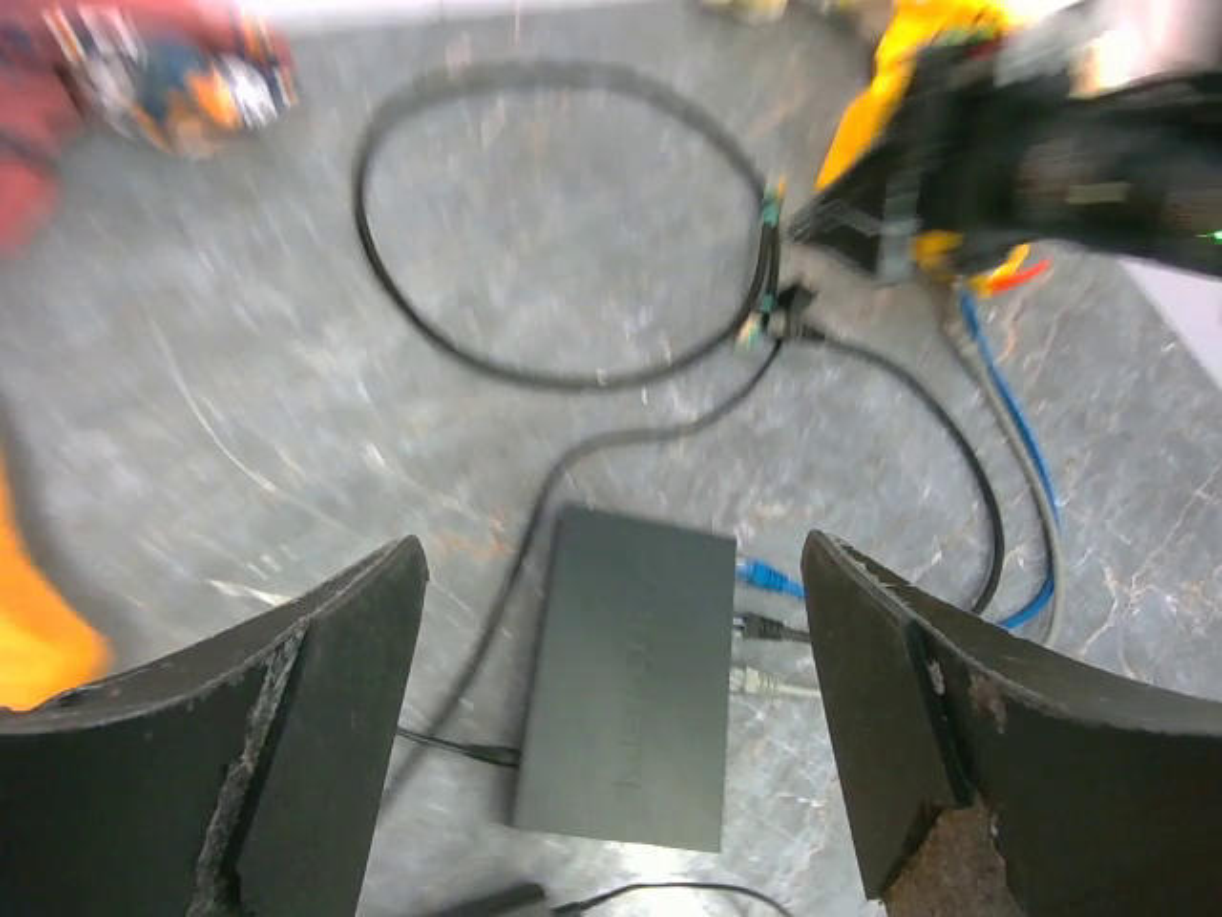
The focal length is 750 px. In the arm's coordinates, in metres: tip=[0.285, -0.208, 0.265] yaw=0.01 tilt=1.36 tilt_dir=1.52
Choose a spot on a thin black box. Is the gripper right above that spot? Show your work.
Thin black box: pixel (631, 702)
Where the gripper would land: (488, 728)
Gap right in the picture ≈ 0.065 m
Gap up in the picture ≈ 0.010 m
Picture right, in the arm's axes = (cos(yaw), sin(yaw)) = (cos(0.01), sin(0.01)) = (1.000, 0.010)
Picture up, in the arm's axes = (-sin(yaw), cos(yaw)) = (-0.010, 1.000)
Move = gap right · picture right + gap up · picture up = 0.065 · (1.000, 0.010) + 0.010 · (-0.010, 1.000) = (0.065, 0.011) m
Goal = tip + move = (0.285, -0.208) + (0.065, 0.011) = (0.350, -0.197) m
Distance to move = √(0.065² + 0.011²) = 0.066 m
Lined up (within 0.02 m)? 0.066 ≥ 0.02, so no
